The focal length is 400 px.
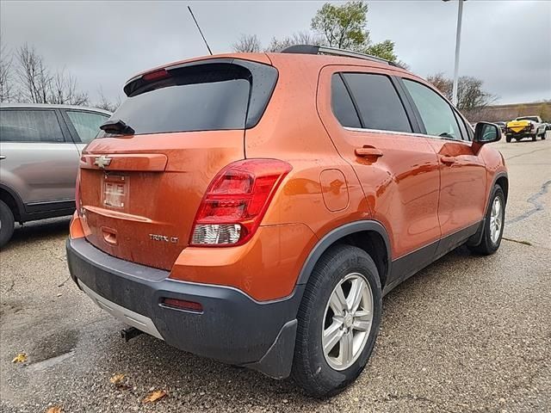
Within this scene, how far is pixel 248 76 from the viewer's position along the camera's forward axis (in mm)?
1952

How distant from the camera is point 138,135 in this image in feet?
7.02

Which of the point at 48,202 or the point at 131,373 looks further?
the point at 48,202

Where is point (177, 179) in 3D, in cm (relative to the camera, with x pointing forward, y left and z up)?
(179, 44, 12)

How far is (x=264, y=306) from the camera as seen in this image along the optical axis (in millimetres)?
1689

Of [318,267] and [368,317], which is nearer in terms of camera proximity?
[318,267]

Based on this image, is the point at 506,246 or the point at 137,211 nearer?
the point at 137,211

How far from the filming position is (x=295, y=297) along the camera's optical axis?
70.3 inches

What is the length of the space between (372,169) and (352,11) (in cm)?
2794

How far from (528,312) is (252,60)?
2.64 m

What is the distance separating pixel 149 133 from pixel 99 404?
146 centimetres

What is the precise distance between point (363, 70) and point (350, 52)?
21cm

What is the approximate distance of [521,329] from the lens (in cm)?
270

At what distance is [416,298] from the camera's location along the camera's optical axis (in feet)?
10.6

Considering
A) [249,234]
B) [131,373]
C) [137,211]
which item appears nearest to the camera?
[249,234]

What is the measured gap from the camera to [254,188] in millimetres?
1667

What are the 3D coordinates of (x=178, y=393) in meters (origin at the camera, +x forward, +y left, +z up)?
(2.17, 0.53, -1.02)

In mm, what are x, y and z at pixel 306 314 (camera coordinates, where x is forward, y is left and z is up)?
(1846, -145, -499)

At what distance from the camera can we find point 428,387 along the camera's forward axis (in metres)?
2.13

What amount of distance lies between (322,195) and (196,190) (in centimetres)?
58

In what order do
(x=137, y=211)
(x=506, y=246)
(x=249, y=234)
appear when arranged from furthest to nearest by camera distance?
(x=506, y=246)
(x=137, y=211)
(x=249, y=234)

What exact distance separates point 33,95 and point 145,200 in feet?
81.0

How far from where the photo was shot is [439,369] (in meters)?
2.28
